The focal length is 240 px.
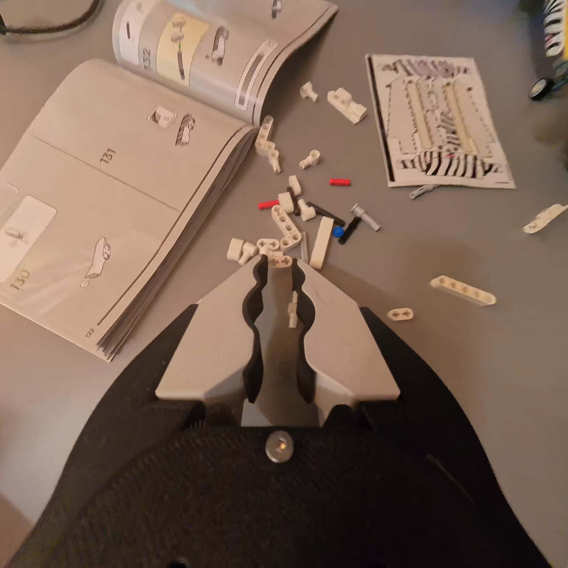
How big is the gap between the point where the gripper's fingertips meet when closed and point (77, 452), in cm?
12.1

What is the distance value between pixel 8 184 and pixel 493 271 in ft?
1.096

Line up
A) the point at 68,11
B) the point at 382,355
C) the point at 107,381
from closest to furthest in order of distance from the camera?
the point at 382,355, the point at 107,381, the point at 68,11

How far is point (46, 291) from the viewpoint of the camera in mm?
141

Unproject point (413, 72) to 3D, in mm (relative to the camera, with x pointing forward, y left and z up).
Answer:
(217, -118, 193)

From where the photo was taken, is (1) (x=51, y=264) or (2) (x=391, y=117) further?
(2) (x=391, y=117)

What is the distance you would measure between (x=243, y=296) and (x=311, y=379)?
4.4 cm

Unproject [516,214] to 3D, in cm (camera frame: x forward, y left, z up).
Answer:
(18.5, -18.0, 5.4)

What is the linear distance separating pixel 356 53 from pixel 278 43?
0.284ft

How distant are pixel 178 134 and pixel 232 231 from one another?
0.243ft

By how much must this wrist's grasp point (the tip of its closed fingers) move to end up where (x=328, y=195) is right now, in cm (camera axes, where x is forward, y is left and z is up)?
(2.8, -3.4, 5.2)

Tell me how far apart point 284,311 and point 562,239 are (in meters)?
0.218

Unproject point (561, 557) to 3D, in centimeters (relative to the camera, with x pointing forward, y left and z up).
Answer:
(12.9, -15.0, -14.7)

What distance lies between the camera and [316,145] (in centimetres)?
19.2

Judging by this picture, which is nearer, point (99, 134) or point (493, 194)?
point (99, 134)

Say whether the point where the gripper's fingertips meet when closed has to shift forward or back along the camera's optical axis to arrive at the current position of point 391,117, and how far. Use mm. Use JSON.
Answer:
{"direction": "forward", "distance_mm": 49}

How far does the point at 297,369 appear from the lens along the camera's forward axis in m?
0.148

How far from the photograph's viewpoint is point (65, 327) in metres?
0.134

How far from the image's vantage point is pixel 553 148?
20.3 cm

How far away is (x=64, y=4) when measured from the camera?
0.217m

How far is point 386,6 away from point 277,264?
29.7 cm

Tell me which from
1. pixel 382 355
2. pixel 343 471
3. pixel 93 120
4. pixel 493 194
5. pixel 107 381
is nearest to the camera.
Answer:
pixel 343 471

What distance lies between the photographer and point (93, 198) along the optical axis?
15.4 centimetres

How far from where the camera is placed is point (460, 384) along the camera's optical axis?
0.150 metres

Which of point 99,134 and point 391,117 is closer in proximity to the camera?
point 99,134

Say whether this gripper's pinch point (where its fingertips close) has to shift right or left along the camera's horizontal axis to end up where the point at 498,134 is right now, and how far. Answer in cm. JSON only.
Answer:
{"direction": "right", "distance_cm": 18.5}

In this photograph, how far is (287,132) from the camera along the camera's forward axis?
0.194 metres
